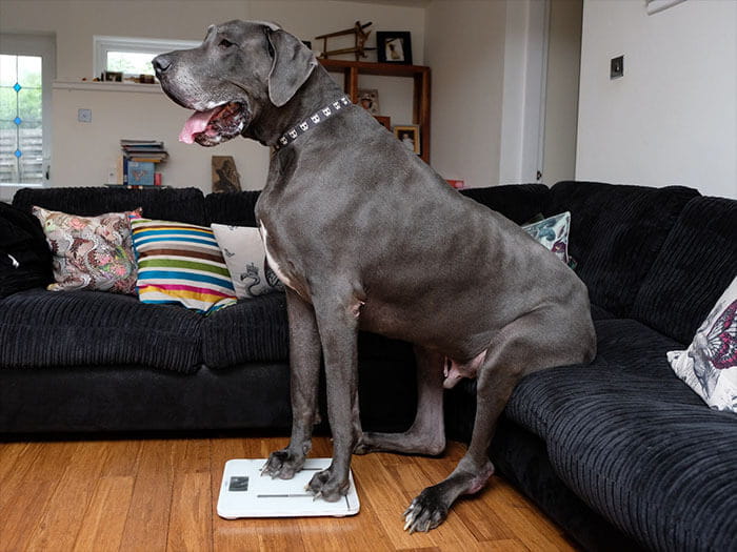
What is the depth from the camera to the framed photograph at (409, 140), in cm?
710.5
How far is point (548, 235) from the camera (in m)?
2.839
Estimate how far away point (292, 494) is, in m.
2.031
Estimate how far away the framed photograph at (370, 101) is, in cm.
711.3
